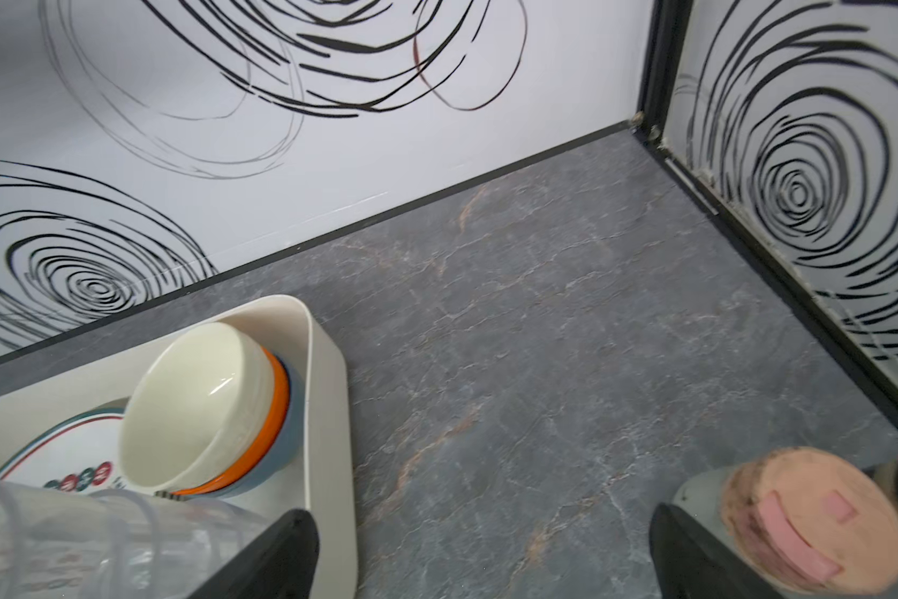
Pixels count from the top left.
Q: In the approach direction, what's the distance between the fingertips and the blue bowl at column 285, row 447? Measure in metres.
A: 0.151 meters
Q: Do you know how far the fingertips are from the cream bowl at column 195, row 413? Measure in metres.
A: 0.311 meters
Q: How far do I shift left or right to line up with the blue bowl at column 285, row 447? Measure in metres.
A: Left: 0.153 meters
